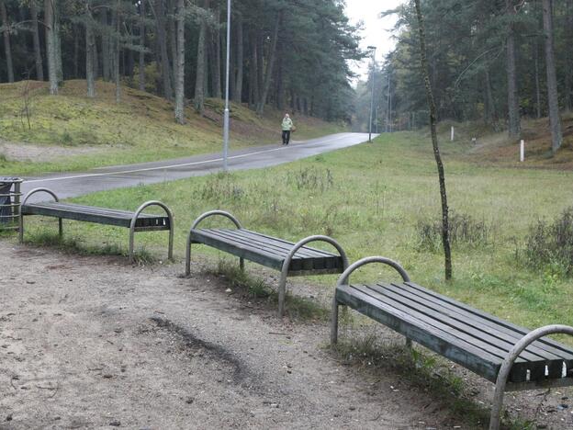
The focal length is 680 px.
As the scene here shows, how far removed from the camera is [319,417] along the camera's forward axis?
4322mm

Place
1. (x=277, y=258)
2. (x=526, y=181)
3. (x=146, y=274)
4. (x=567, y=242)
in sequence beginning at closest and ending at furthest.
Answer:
(x=277, y=258) → (x=146, y=274) → (x=567, y=242) → (x=526, y=181)

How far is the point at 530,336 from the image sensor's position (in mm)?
3867

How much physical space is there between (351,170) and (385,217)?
1123 cm

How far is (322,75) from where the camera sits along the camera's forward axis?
75.7 m

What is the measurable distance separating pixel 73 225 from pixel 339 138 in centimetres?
5085

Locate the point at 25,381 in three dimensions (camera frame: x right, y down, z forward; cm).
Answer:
(-181, 115, 466)

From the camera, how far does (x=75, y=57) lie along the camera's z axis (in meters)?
57.7

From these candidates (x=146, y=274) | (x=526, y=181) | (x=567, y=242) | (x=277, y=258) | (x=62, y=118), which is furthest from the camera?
(x=62, y=118)

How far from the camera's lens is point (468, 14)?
38.7m

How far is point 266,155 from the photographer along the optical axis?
31.3 meters

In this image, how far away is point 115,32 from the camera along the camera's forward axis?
118ft

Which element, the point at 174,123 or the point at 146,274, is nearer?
the point at 146,274

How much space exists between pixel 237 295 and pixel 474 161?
28526 mm

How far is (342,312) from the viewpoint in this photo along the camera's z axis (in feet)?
22.6

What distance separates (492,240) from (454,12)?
122 ft

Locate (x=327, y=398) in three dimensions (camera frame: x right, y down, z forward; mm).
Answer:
(278, 1249, 4657)

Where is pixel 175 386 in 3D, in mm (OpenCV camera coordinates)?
(-766, 1185, 4692)

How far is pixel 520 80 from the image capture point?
5583cm

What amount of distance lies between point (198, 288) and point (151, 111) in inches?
1335

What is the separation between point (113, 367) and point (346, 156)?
27570mm

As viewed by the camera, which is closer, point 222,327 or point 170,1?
point 222,327

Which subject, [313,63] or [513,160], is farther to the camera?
[313,63]
